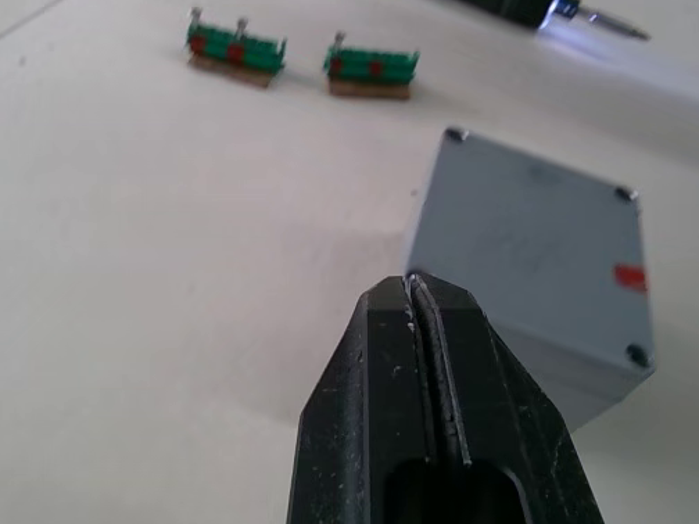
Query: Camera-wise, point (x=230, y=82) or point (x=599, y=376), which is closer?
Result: Pretty sure it's point (x=599, y=376).
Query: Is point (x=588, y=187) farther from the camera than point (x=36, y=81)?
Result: Nope
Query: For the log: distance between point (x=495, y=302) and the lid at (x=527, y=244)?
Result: Roughly 1.1 inches.
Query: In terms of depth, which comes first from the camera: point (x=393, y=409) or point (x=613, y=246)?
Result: Point (x=393, y=409) sits closer.
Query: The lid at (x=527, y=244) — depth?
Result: Estimated at 6.5 inches.
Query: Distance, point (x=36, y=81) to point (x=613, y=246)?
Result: The distance is about 9.9 inches.
